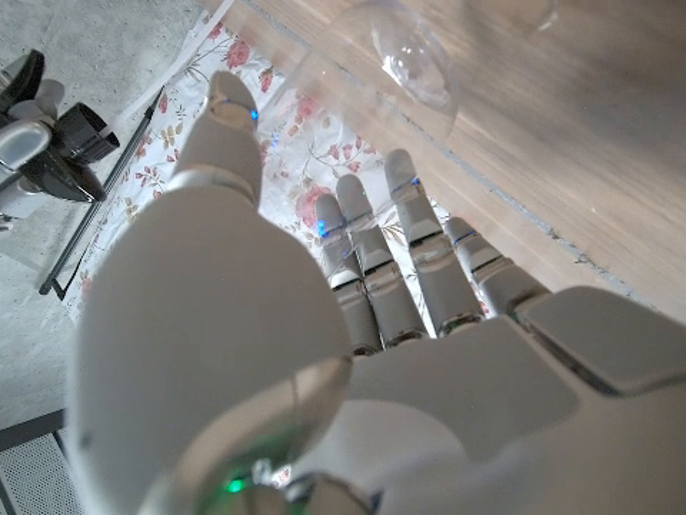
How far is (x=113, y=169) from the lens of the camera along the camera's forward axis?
82.6 centimetres

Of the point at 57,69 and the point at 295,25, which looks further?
the point at 57,69

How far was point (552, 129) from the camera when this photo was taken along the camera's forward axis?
13.5 cm

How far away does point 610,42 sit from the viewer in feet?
0.280

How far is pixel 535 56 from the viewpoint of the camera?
109 mm

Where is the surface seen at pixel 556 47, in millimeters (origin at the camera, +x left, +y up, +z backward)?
(-66, 59, -100)

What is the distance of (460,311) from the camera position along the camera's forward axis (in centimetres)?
10.9

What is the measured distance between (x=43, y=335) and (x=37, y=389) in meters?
0.309

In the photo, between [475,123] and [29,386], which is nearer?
[475,123]

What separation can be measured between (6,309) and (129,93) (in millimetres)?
690

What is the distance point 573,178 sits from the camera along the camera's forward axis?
0.503 ft

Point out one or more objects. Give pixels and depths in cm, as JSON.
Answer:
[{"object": "wooden table", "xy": [635, 158], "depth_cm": 11.3}]

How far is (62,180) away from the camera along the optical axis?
21.6 centimetres

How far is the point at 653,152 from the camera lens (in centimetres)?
10.5

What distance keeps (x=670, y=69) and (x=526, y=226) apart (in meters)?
0.205

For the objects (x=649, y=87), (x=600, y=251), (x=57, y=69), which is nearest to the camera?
(x=649, y=87)

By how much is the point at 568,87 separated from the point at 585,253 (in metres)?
0.154

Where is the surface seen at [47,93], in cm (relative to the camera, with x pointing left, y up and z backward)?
(20.6, 10.5, -22.4)
